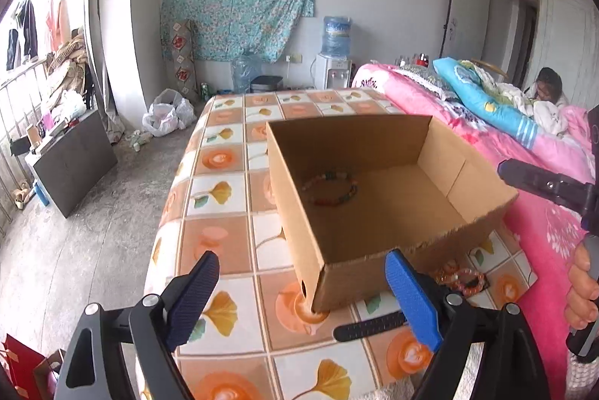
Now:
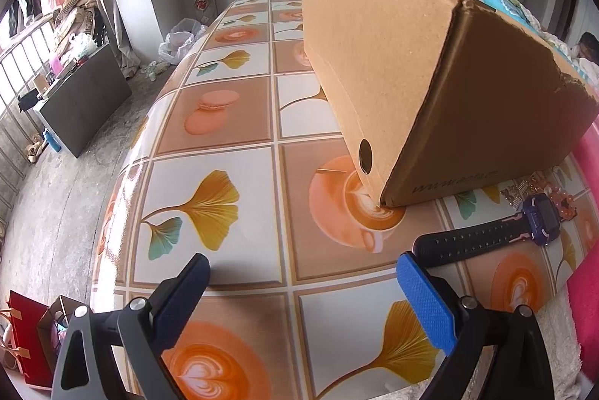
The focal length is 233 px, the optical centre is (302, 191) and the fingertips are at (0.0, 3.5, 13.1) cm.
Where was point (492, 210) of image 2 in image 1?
[391, 305]
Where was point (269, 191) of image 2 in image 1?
[253, 304]
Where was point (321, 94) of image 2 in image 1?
[282, 234]
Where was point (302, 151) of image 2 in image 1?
[271, 279]
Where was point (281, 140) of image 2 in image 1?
[258, 271]
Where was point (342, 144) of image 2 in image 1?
[294, 274]
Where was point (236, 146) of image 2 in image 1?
[231, 275]
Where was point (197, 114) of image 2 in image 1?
[202, 247]
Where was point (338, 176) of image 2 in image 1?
[291, 295]
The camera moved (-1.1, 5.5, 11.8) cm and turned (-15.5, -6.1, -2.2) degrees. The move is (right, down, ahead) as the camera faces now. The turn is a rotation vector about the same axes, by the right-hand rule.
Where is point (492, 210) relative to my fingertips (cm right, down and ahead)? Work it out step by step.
In image 1: (391, 305)
Lens distortion: too large to triangulate
Estimated depth ≈ 12.6 cm
Right of the camera ≈ 13.6 cm
Down from the camera ≈ 1.3 cm
From the fingertips = (right, down, depth) − fingertips = (13.6, 1.3, 12.6) − (0.0, 3.5, 13.1) = (13.6, -2.2, -0.5) cm
If I closed now, would that point be between the fingertips? no
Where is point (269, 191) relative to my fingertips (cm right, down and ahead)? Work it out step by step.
In image 1: (253, 304)
Lens distortion: too large to triangulate
Estimated depth ≈ 13.6 cm
Right of the camera = (x − centre x) × depth / focal length = (269 − 302) × 13.6 / 233 = -1.9 cm
Down from the camera = (y − centre y) × depth / focal length = (191 − 191) × 13.6 / 233 = 0.0 cm
From the fingertips = (right, down, depth) − fingertips = (-1.9, 0.0, 13.6) − (0.0, 3.5, 13.1) = (-1.9, -3.5, 0.5) cm
If I closed now, would that point be between the fingertips? no
